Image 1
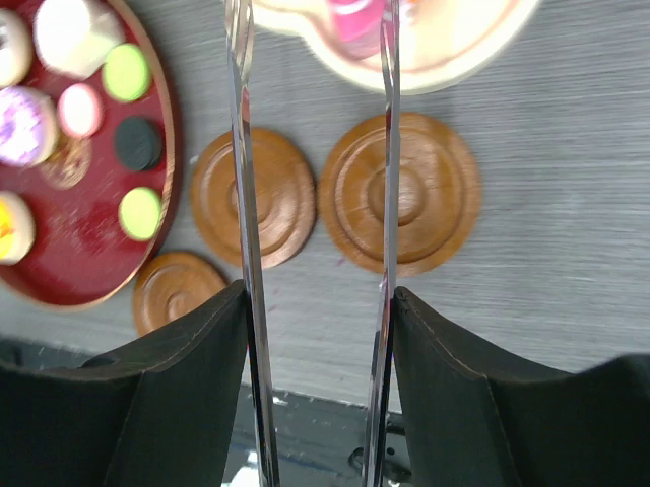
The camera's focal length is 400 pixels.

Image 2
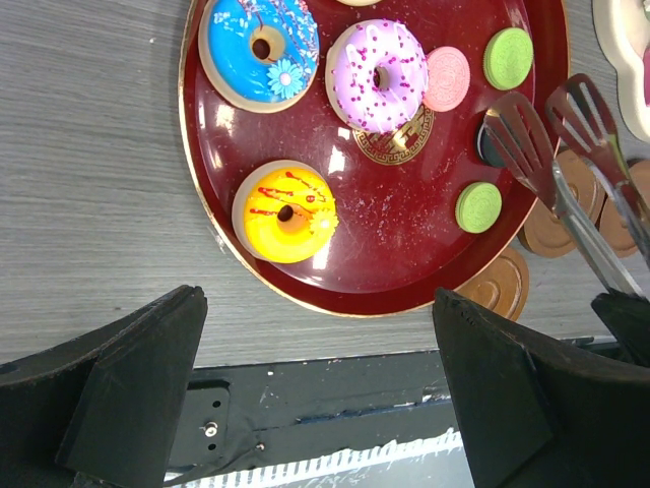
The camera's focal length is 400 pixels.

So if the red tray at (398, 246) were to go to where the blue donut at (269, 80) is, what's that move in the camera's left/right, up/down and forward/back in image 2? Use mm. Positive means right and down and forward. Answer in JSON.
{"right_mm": -91, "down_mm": -91, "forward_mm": -112}
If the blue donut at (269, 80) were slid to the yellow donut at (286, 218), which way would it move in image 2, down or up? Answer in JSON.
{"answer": "down"}
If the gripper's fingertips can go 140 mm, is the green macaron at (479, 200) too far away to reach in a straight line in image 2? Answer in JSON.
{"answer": true}
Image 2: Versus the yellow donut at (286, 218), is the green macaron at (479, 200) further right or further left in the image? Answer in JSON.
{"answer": "right"}
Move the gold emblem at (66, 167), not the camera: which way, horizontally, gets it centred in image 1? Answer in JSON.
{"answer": "right"}
